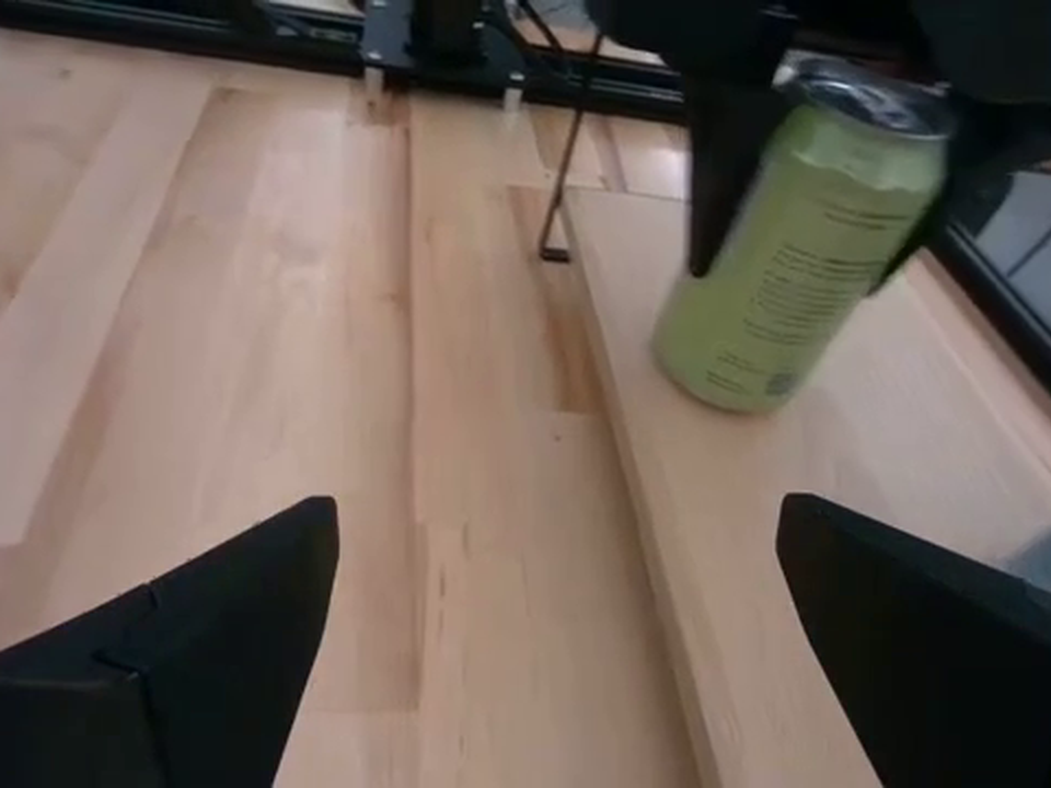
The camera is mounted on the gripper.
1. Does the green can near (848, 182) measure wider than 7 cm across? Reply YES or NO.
NO
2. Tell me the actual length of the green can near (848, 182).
about 12.8 cm
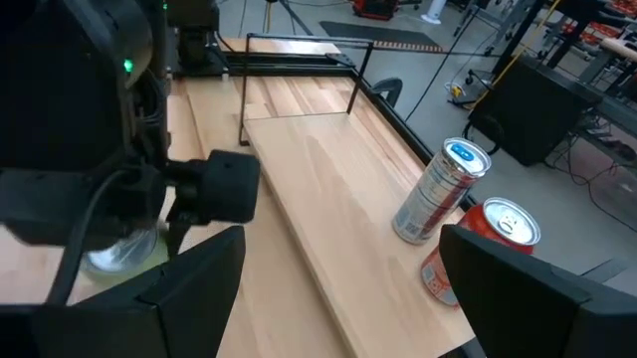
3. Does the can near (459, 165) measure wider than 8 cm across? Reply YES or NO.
NO
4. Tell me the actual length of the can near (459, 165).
about 14.1 cm
